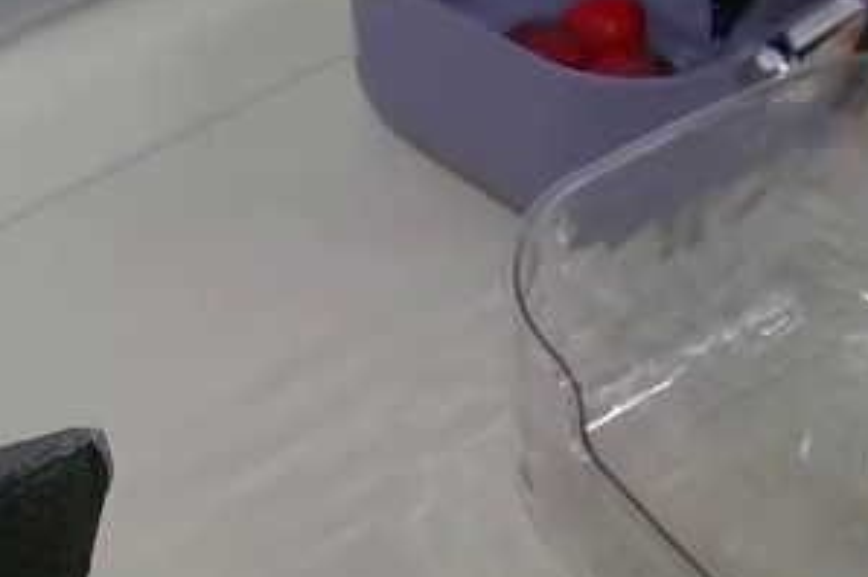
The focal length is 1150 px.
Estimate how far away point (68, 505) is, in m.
0.090
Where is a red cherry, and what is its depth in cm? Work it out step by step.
Position in the image: (610, 18)
Edges: (563, 20), (648, 20)
Size in the image = 648 − 563 = 85 px
True size ≈ 2.8 cm
Distance from the camera = focal length × true size ÷ size in the image = 1150 × 2.8 ÷ 85 = 37.9 cm
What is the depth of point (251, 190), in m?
0.369
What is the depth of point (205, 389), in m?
0.311
